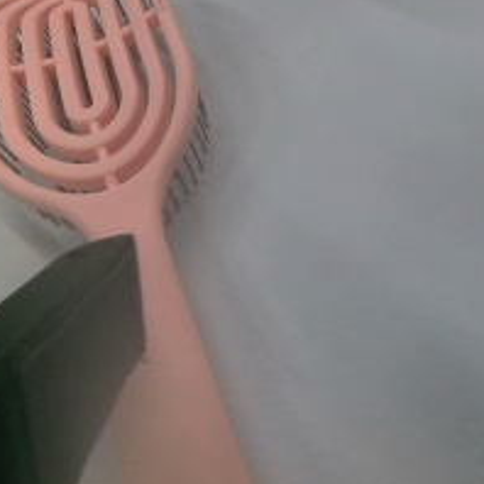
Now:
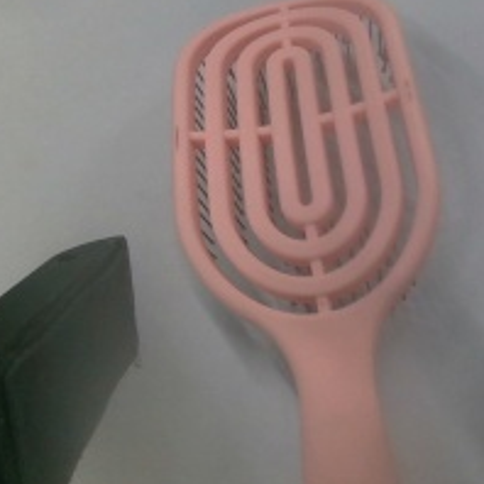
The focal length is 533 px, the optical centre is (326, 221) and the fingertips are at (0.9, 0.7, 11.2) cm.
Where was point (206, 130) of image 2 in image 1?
out of view
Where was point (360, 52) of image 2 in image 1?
out of view
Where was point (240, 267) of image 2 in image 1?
[37, 168]
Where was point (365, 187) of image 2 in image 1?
[136, 87]
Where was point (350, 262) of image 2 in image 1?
[130, 142]
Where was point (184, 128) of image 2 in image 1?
out of view
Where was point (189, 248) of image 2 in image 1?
out of view
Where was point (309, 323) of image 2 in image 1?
[100, 198]
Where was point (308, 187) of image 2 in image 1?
[88, 94]
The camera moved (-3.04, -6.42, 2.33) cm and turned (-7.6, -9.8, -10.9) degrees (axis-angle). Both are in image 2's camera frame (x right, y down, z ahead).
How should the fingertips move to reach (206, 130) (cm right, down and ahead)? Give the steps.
Same point in image 1: out of view, so can't triangulate
Depth ≈ 15.6 cm
Right of the camera = (x − centre x) × depth / focal length = (206 − 326) × 15.6 / 533 = -3.5 cm
Down from the camera = (y − centre y) × depth / focal length = (130 − 221) × 15.6 / 533 = -2.7 cm
From the fingertips = (right, down, depth) − fingertips = (-3.5, -2.7, 15.6) − (0.9, 0.7, 11.2) = (-4.4, -3.4, 4.4) cm
Between the fingers? no
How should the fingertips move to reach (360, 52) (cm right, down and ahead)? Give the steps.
Same point in image 1: out of view, so can't triangulate
Depth ≈ 15.8 cm
Right of the camera = (x − centre x) × depth / focal length = (360 − 326) × 15.8 / 533 = 1.0 cm
Down from the camera = (y − centre y) × depth / focal length = (52 − 221) × 15.8 / 533 = -5.0 cm
From the fingertips = (right, down, depth) − fingertips = (1.0, -5.0, 15.8) − (0.9, 0.7, 11.2) = (0.1, -5.7, 4.6) cm
Between the fingers? no
